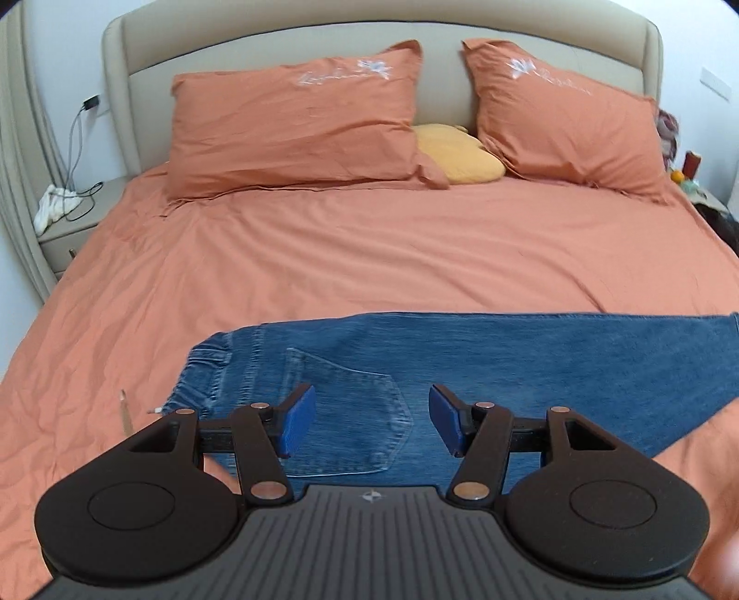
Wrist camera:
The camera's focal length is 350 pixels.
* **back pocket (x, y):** 351,416
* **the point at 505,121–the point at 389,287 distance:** 0.575 m.
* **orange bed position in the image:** 370,259
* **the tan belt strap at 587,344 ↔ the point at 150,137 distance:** Tan belt strap not found.
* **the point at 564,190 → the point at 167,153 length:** 1.160 m.
